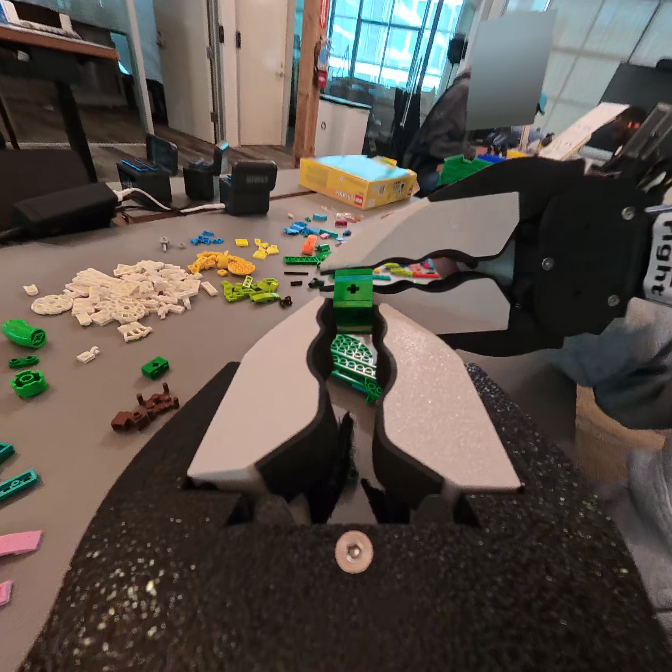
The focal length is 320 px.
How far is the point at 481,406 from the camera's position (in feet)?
0.26

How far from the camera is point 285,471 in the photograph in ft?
0.22

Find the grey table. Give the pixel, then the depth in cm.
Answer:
[201,354], 28.1 cm

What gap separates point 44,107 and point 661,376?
5.62 m

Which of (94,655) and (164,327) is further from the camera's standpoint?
(164,327)

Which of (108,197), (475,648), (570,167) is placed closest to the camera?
(475,648)

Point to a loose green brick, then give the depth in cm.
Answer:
(155,367), 25.2 cm

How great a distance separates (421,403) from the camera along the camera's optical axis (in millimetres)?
80

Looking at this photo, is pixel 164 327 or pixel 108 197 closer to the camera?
pixel 164 327

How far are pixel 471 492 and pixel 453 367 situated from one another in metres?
0.04

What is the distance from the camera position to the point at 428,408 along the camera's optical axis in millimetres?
78

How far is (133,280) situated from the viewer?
13.13 inches

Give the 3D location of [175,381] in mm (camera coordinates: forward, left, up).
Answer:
(254, 123, -36)

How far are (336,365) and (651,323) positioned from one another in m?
0.23

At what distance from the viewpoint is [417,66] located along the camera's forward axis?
440.3 centimetres

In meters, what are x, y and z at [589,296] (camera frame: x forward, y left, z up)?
(0.146, -0.122, 0.019)

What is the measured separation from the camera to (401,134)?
1889 millimetres

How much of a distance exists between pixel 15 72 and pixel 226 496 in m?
1.82

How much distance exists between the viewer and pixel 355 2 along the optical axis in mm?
4547
